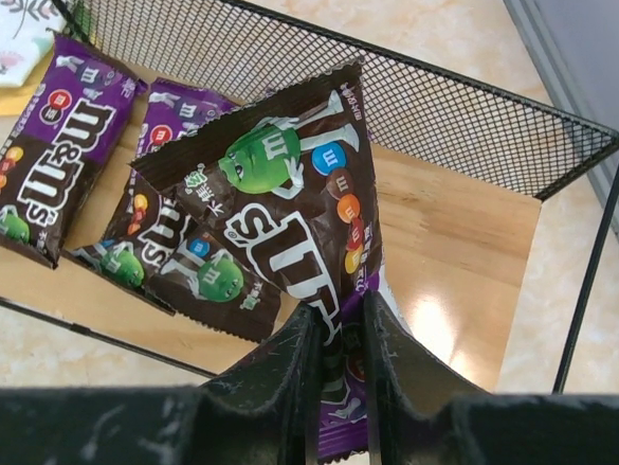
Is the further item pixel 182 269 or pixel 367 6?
pixel 367 6

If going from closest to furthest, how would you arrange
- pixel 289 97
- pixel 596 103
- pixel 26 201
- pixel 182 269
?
pixel 289 97
pixel 182 269
pixel 26 201
pixel 596 103

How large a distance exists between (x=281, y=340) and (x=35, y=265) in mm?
210

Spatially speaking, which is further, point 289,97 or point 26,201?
point 26,201

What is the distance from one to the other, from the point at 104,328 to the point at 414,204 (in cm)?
18.1

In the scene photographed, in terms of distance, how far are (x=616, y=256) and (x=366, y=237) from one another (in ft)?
1.323

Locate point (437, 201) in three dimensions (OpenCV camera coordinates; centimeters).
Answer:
(7.4, -1.8, 25.9)

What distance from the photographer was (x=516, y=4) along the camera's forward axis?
478 millimetres

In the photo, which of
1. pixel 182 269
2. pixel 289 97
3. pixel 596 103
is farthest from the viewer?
pixel 596 103

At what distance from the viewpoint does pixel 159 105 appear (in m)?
0.255

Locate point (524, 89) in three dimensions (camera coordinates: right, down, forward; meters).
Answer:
(0.224, -0.149, 0.456)

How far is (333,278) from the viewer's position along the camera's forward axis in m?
0.120

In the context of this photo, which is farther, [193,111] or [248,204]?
[193,111]

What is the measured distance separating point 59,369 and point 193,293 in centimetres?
25.9

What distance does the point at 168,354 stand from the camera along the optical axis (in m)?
0.247

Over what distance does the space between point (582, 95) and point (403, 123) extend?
1.145 feet

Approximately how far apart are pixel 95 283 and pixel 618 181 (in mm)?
257

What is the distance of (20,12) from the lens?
0.464m

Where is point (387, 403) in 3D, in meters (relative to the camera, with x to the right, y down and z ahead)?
(0.011, 0.024, 0.064)

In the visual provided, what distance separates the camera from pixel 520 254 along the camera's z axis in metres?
0.250

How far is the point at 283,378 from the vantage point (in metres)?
0.080

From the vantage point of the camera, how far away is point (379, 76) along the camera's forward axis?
20.7 centimetres

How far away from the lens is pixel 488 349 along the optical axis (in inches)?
9.43
